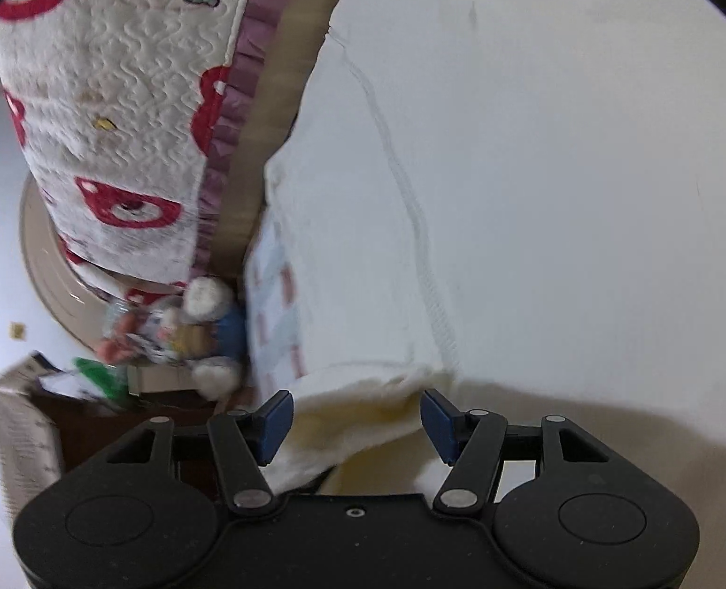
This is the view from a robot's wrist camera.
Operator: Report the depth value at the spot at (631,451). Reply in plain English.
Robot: Around 8.4 cm.
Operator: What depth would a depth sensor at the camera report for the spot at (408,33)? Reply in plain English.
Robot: Maybe 20.7 cm.
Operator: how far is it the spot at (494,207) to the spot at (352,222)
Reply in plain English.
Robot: roughly 16.1 cm
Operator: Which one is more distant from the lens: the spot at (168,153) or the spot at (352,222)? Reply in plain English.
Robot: I'd go with the spot at (168,153).
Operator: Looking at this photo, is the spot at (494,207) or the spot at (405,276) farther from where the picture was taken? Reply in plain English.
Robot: That's the spot at (405,276).
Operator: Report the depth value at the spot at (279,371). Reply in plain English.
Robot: 54.7 cm from the camera.
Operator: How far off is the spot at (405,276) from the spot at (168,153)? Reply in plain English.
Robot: Best guess: 45.6 cm.
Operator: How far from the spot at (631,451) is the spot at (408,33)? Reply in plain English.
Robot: 28.4 cm or so.
